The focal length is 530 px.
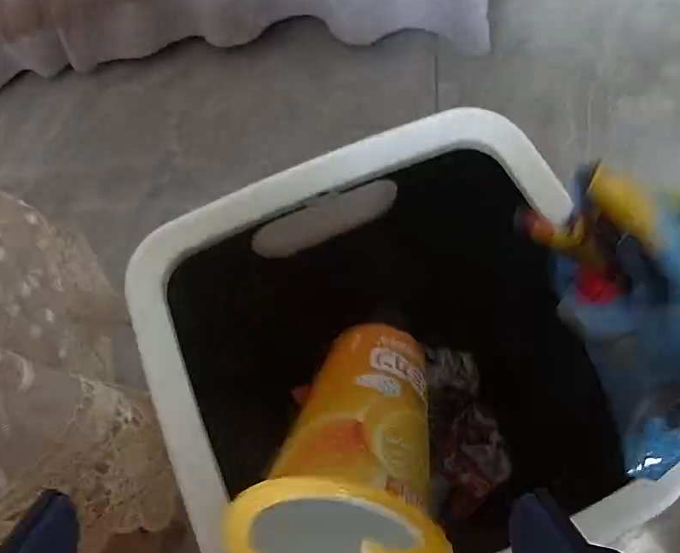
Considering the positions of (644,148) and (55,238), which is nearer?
(55,238)

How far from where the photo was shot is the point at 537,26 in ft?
2.208

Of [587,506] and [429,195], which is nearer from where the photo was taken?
[587,506]

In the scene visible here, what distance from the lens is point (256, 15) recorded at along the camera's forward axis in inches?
24.96

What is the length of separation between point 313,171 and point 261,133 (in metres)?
0.415

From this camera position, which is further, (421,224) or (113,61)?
(113,61)

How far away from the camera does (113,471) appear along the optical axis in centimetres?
19.0

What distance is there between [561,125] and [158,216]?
0.505 metres

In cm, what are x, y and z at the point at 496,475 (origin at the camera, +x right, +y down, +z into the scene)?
(12.9, 15.6, 39.0)

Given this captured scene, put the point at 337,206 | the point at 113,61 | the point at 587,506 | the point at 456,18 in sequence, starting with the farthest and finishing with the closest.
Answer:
the point at 113,61, the point at 456,18, the point at 337,206, the point at 587,506

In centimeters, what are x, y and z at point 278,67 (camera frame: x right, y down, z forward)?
(-7.8, -28.8, 67.9)

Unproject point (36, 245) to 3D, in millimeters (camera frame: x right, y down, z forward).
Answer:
(-218, -29, 336)

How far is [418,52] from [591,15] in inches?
12.12

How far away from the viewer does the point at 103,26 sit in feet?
2.104

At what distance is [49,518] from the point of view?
0.276 feet

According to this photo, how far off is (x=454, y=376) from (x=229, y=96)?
470 millimetres

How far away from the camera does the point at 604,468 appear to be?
0.618 feet

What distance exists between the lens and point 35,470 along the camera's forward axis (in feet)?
0.486

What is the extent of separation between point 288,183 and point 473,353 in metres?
0.258

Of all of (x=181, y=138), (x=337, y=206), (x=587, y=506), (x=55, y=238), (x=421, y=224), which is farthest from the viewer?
(x=181, y=138)

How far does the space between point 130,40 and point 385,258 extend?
0.579 m

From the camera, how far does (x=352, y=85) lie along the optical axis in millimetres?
649

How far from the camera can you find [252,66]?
0.687m
